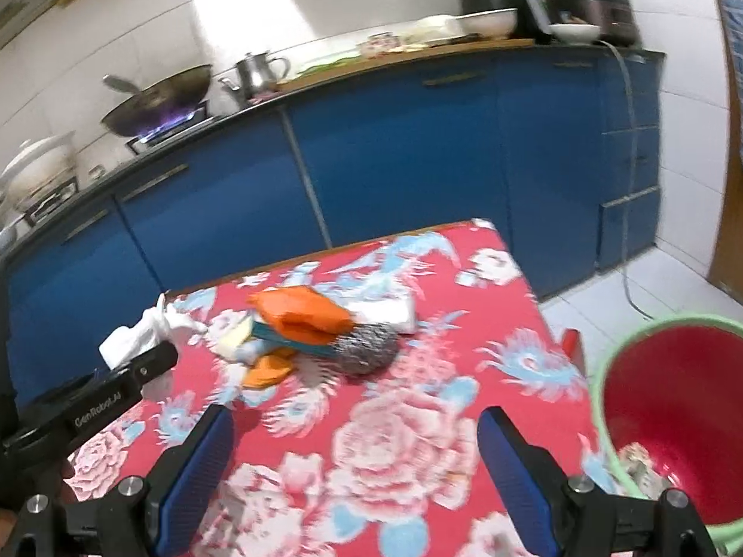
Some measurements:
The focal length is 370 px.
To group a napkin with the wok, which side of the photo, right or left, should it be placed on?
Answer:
left
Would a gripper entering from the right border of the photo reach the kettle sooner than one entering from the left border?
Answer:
no
